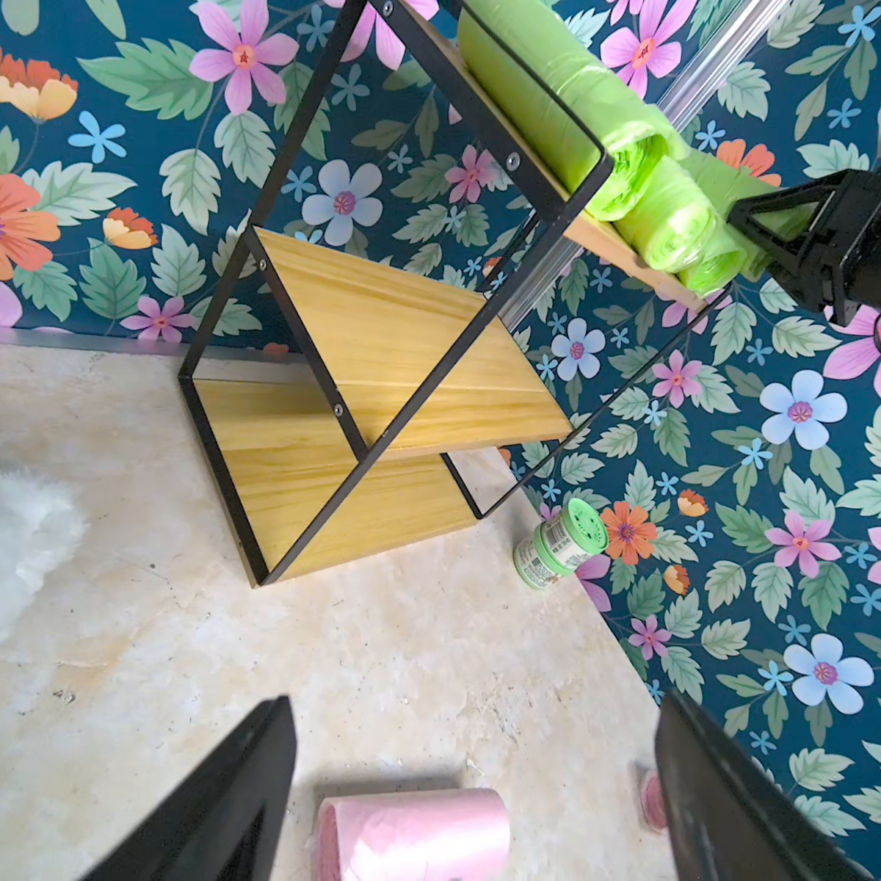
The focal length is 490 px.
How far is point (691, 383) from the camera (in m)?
0.684
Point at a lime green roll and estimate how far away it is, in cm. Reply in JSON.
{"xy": [667, 227], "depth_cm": 28.2}
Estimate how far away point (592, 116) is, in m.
0.228
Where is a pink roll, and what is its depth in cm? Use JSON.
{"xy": [403, 836], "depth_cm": 31.6}
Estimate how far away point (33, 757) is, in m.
0.263
